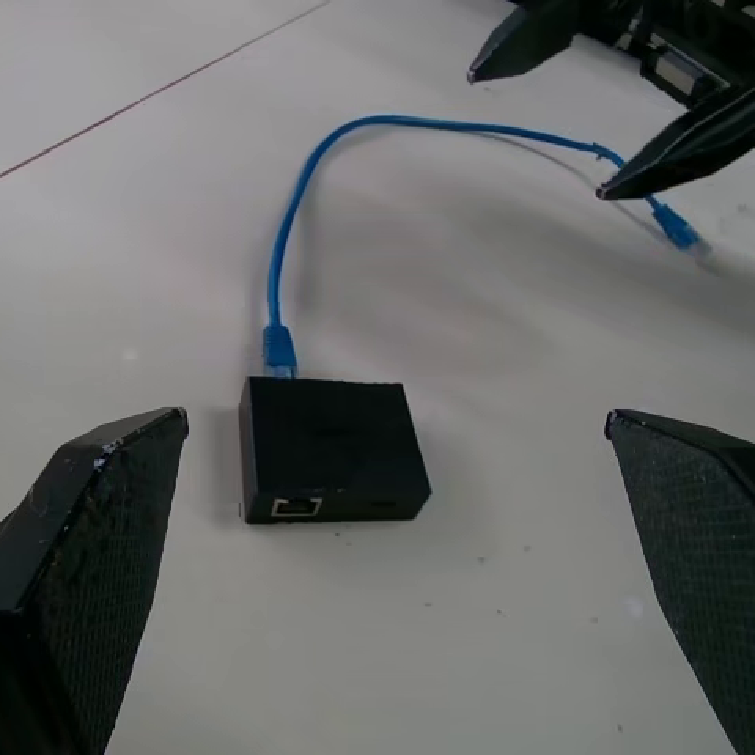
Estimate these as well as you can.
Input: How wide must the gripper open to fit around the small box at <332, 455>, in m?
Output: Roughly 0.055 meters
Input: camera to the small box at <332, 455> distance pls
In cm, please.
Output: Roughly 18.8 centimeters
